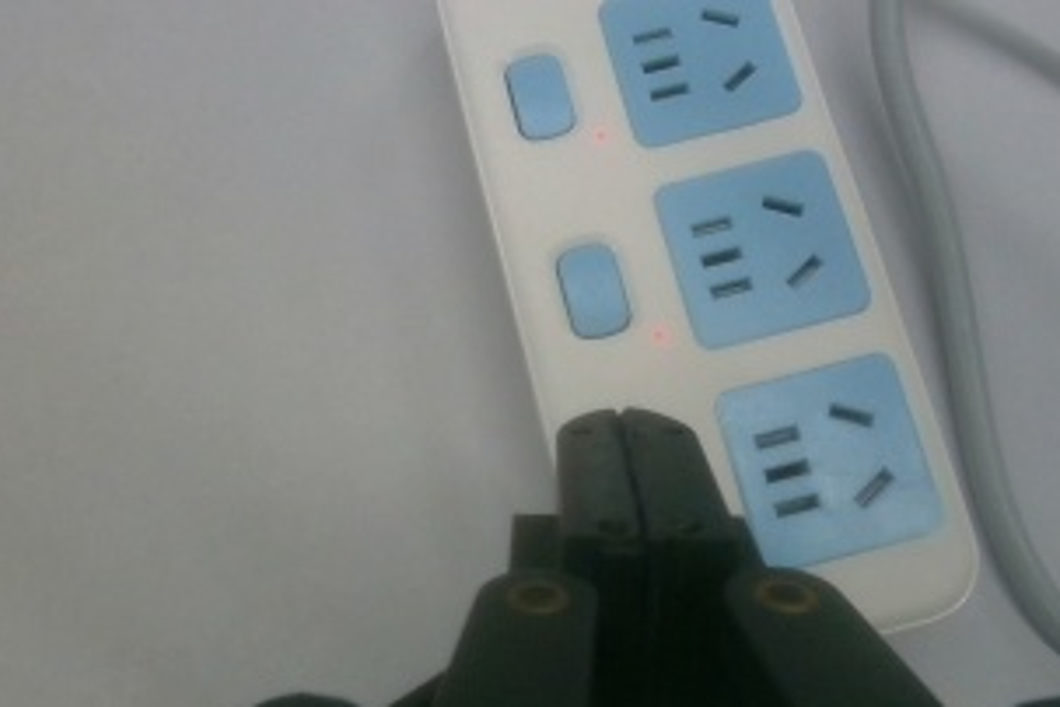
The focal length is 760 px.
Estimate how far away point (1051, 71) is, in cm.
17.7
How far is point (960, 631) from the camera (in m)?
0.159
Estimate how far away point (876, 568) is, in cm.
13.3
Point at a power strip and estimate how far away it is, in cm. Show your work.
Location: (704, 306)
Edges: (530, 362), (875, 247)
Span in pixels = √((875 − 530)² + (362 − 247)²) = 364 px
Actual span ≈ 6.9 cm
Distance from the camera = focal length × actual span / span in pixels = 760 × 6.9 / 364 = 14.4 cm
